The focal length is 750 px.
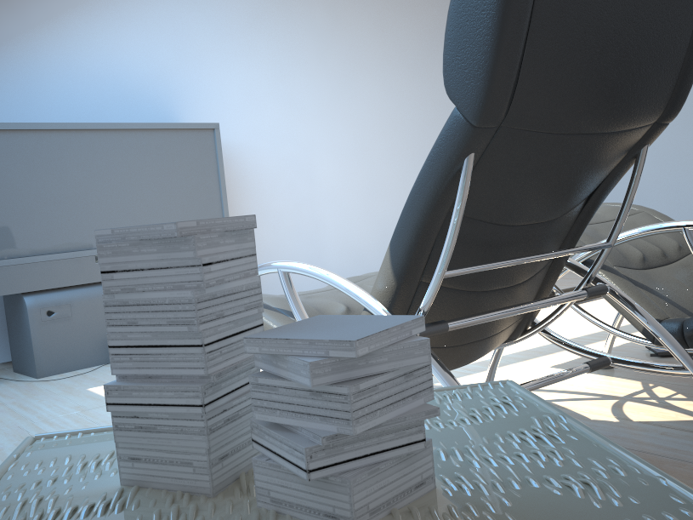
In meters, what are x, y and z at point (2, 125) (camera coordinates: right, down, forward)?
(-1.91, -0.74, 4.13)

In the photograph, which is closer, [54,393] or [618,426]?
[618,426]

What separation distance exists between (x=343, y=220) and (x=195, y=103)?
156cm

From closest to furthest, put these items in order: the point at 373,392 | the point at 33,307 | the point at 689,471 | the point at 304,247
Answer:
the point at 373,392 < the point at 689,471 < the point at 33,307 < the point at 304,247

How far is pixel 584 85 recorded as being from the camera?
1603 mm

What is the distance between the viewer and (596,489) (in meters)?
0.71

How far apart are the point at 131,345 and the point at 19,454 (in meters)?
0.31

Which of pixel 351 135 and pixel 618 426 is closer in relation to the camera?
pixel 618 426

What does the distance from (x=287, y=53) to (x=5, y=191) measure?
102 inches

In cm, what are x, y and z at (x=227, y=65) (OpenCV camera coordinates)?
(-88, -143, 560)

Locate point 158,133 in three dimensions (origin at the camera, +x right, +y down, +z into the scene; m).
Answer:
(-1.20, -0.81, 4.80)

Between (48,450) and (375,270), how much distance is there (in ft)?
18.1

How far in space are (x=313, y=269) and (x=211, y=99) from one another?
3905 millimetres

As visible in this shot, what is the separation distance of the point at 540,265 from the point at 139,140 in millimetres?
3327

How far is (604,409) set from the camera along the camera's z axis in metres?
2.69

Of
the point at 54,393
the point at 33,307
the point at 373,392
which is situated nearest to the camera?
the point at 373,392

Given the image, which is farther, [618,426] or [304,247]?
[304,247]

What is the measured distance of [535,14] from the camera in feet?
4.74

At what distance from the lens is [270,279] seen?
19.1 feet

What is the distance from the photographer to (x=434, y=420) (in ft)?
3.30

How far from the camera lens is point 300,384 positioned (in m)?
0.69

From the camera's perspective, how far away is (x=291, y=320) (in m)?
2.21

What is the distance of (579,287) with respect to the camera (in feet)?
6.99
